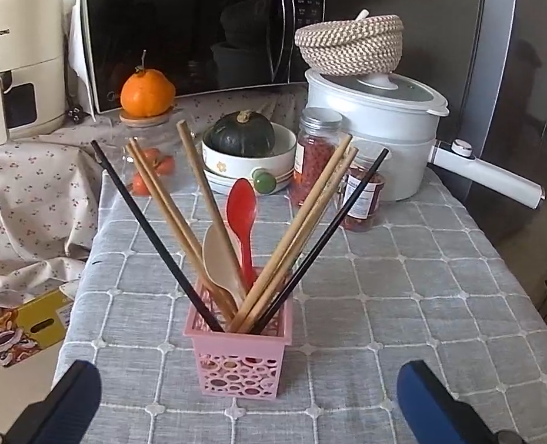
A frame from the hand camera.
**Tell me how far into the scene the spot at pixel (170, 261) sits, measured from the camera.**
The distance between the camera and the spot at pixel (170, 261) comes out to 9.4 inches.

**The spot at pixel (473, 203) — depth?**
The spot at pixel (473, 203) lies at roughly 28.3 inches from the camera.

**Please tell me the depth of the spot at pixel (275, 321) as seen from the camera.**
Relative to the camera, the spot at pixel (275, 321) sits at a depth of 11.2 inches.

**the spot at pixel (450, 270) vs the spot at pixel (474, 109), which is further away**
When the spot at pixel (450, 270) and the spot at pixel (474, 109) are compared by camera distance, the farther is the spot at pixel (474, 109).

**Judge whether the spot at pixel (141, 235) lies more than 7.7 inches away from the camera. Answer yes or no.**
Yes

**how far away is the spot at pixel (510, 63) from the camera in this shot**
The camera sees the spot at pixel (510, 63) at a depth of 20.5 inches.

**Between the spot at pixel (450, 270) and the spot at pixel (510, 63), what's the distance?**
The distance from the spot at pixel (450, 270) to the spot at pixel (510, 63) is 16.7 inches.

